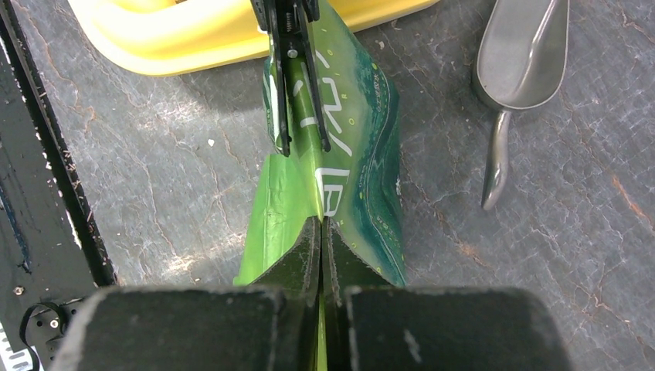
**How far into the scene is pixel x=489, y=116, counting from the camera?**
around 34.3 cm

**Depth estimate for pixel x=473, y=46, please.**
around 34.0 cm

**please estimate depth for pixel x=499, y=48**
around 33.6 cm

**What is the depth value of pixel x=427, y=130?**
around 34.5 cm

